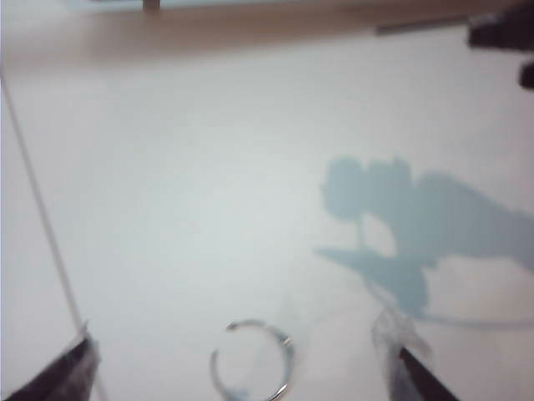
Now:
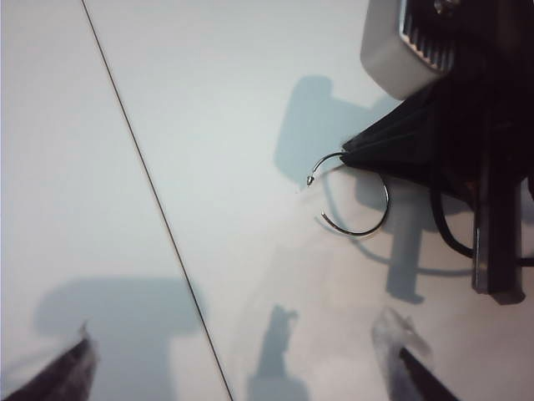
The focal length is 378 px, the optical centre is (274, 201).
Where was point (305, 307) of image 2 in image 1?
out of view
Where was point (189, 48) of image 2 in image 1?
[136, 228]
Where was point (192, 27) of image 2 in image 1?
[140, 209]
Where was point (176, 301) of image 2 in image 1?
out of view
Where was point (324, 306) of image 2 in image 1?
out of view
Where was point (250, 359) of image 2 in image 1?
out of view
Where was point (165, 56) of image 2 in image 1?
[114, 236]
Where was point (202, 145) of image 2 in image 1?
[143, 317]
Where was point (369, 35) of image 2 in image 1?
moved
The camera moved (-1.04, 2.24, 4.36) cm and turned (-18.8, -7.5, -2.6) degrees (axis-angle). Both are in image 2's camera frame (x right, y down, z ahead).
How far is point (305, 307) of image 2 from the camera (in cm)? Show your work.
In image 1: out of view, so can't triangulate
Depth by eye ≈ 21.9 cm
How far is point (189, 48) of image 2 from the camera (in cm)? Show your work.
In image 1: (136, 228)
Lens distortion: small
With the camera's turn undone = (136, 228) rotated by (18.8, 7.5, 2.6) degrees = (188, 98)
Shift in y = 98 - 48 = 50 px
Pixels from centre = 98 - 201 = -103 px
Depth = (focal length * move down - pixels from centre * move ahead) / shift = (378 * 2.24 - (-103) * 4.36) / 50 = (846.72 - (-449.08)) / 50 = 1295.8 / 50 = 25.9 cm
